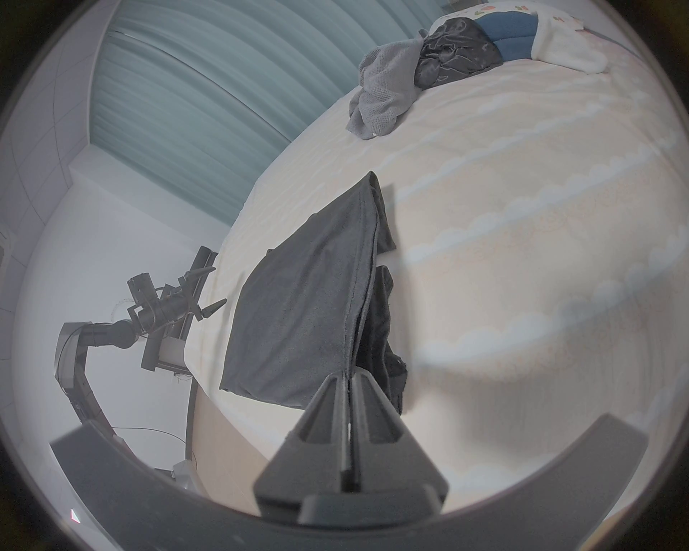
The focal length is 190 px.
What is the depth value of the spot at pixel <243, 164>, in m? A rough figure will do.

The camera is separated from the spot at pixel <243, 164> by 1.5 m.

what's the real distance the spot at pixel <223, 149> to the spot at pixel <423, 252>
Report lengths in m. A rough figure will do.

The distance of the spot at pixel <223, 149> from the spot at pixel <423, 252> is about 2.1 m.

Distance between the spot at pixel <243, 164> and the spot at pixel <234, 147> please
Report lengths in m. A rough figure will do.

A straight line from the spot at pixel <243, 164> to the spot at pixel <234, 147> would be 0.2 m long.

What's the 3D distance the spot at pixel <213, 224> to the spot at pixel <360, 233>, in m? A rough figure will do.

The spot at pixel <360, 233> lies at a distance from the spot at pixel <213, 224> of about 2.8 m.

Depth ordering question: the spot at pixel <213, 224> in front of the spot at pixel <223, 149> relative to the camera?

no

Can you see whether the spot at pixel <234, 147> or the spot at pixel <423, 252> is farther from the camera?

Of the two, the spot at pixel <234, 147> and the spot at pixel <423, 252>, the farther is the spot at pixel <234, 147>.

